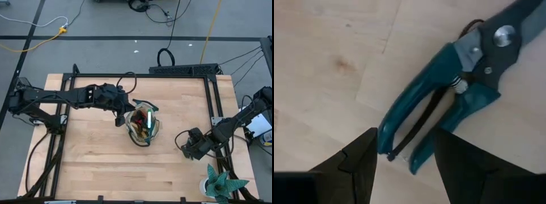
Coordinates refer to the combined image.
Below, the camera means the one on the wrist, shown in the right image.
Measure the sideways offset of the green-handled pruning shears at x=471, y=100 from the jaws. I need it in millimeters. For the green-handled pruning shears at x=471, y=100: 50 mm to the right.
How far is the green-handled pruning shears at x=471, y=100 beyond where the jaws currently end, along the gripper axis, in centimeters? 2.6 cm along the approach axis.
